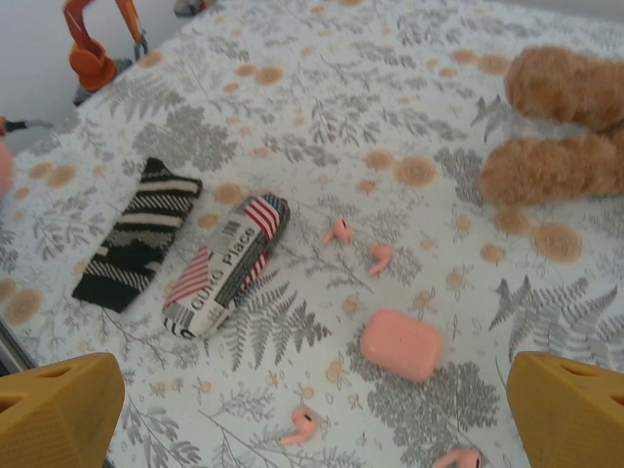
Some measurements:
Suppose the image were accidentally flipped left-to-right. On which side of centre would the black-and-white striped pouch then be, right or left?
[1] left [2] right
2
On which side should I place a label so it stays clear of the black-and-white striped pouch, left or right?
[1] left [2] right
2
